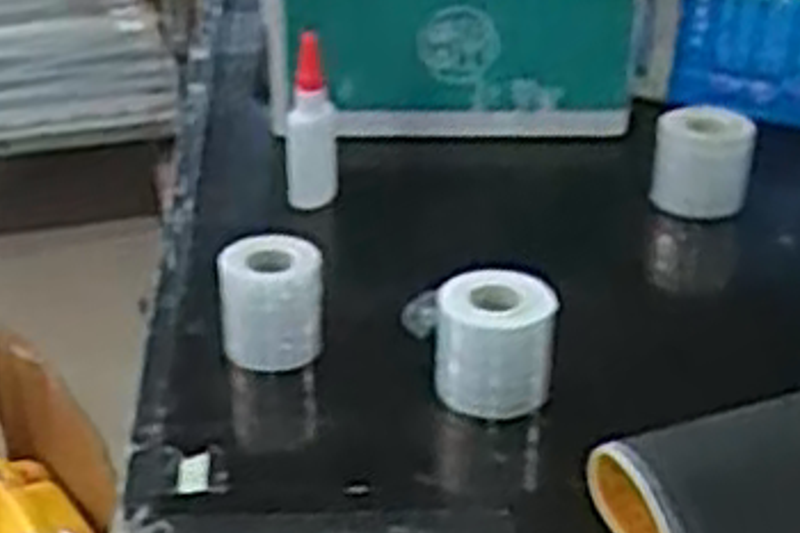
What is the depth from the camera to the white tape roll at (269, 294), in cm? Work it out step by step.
Edges: (269, 233), (269, 374)
Physical size parallel to the image plane ~ 8.8 cm
Size in the image = 374 - 233 = 141 px
Focal length ~ 1410 px
Depth = focal length * physical size / size in the image = 1410 * 8.8 / 141 = 88.0 cm
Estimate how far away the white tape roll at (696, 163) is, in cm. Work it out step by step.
Edges: (703, 105), (703, 221)
Physical size parallel to the image plane ~ 8.7 cm
Size in the image = 221 - 105 = 116 px
Depth = focal length * physical size / size in the image = 1410 * 8.7 / 116 = 105.7 cm
